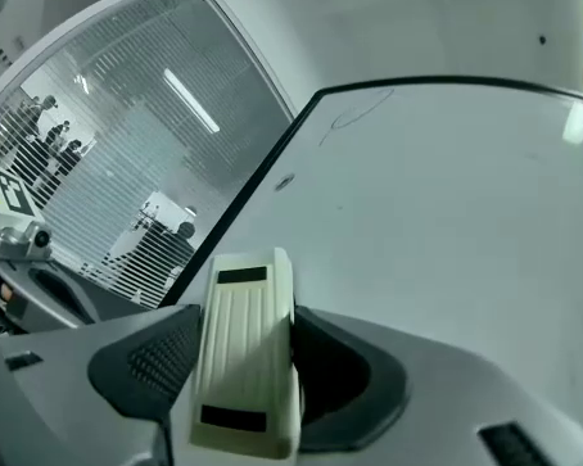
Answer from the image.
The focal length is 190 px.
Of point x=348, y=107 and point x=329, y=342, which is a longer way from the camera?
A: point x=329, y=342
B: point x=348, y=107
B
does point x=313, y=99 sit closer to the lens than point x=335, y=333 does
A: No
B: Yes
A
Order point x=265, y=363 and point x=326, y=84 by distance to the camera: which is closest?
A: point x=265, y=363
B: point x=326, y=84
A
